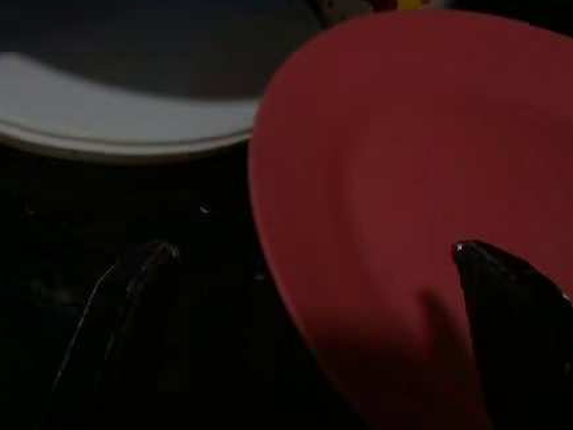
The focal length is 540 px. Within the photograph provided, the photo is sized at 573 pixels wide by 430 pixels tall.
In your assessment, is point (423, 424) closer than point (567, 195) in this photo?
Yes

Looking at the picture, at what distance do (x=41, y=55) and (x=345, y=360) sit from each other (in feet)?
0.705

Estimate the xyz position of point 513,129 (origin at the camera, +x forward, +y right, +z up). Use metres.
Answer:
(0.231, 0.097, 0.037)

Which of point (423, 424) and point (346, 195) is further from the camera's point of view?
point (346, 195)

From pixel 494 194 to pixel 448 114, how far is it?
42mm

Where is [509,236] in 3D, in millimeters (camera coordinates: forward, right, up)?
(183, 76, -7)

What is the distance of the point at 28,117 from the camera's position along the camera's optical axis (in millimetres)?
220

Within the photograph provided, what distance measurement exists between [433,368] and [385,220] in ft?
0.184

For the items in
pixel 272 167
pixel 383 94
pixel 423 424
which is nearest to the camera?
pixel 423 424

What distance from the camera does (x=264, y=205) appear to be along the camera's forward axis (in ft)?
0.480

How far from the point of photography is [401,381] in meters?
0.125

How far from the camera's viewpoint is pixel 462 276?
0.108 m

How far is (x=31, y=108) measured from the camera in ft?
0.761

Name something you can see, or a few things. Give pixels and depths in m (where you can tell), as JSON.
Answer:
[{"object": "white container", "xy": [104, 41]}, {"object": "pink plate", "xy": [513, 227], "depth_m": 0.189}]

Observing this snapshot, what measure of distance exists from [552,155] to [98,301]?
206 mm

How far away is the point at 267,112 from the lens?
171mm

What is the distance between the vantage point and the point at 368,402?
0.375 ft

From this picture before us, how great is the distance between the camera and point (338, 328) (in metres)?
0.131
